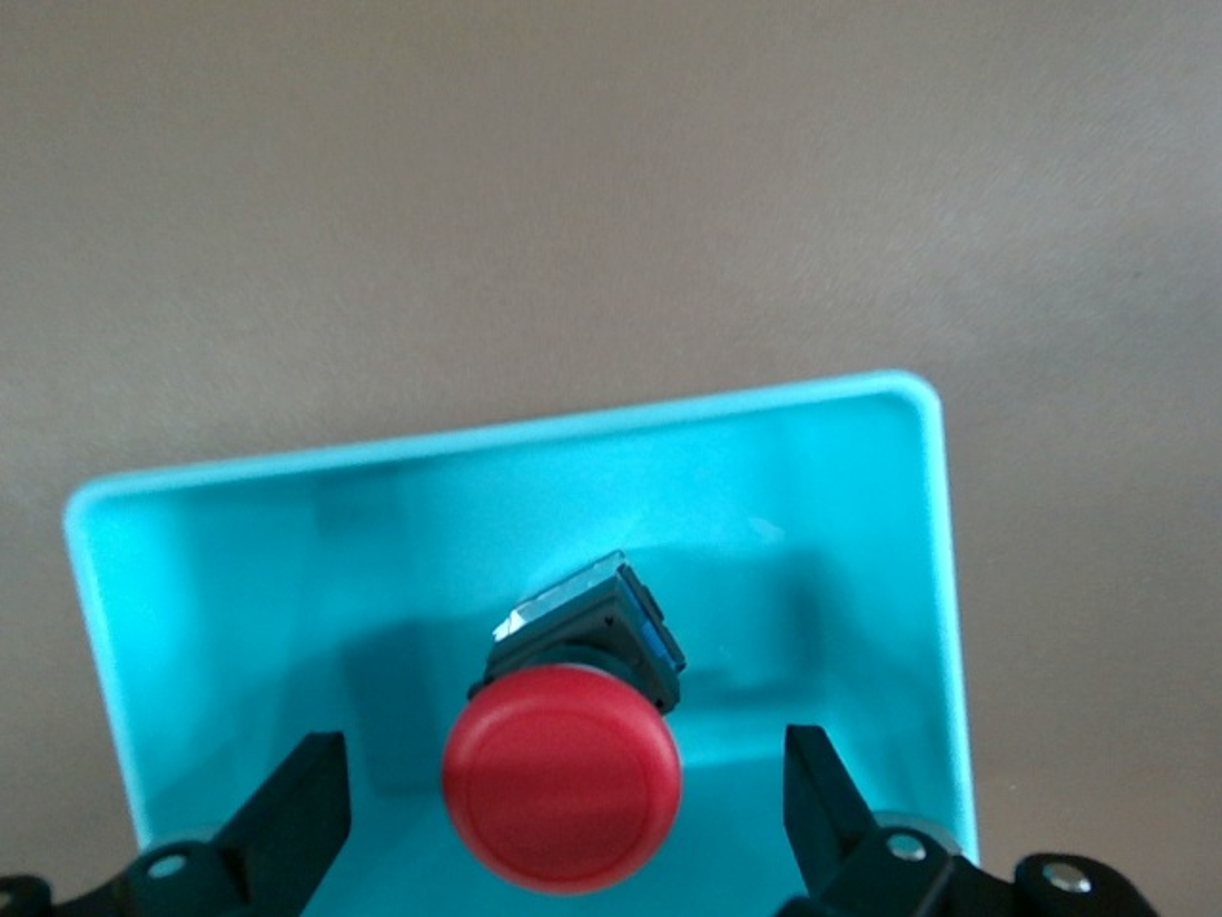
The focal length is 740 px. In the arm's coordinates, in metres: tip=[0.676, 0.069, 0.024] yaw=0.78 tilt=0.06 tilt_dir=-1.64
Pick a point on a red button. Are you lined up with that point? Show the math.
Red button: at (562, 774)
Going straight down, the gripper lands at: (570, 746)
Gap right in the image ≈ 0.004 m
Gap up in the image ≈ 0.021 m, after correcting for the viewing angle (in raw pixels, the point is below the landing spot)
Image right, in the arm's axes = (cos(yaw), sin(yaw)) = (cos(0.78), sin(0.78)) = (0.711, 0.703)
Image up, in the arm's axes = (-sin(yaw), cos(yaw)) = (-0.703, 0.711)
Move = gap right × image right + gap up × image up = 0.004 × (0.711, 0.703) + 0.021 × (-0.703, 0.711) = (-0.012, 0.018) m
Goal = tip + move = (0.676, 0.069) + (-0.012, 0.018) = (0.664, 0.087) m
Length of the move = √((-0.012)² + 0.018²) = 0.022 m
Lined up (within 0.02 m)? 0.022 ≥ 0.02, so no
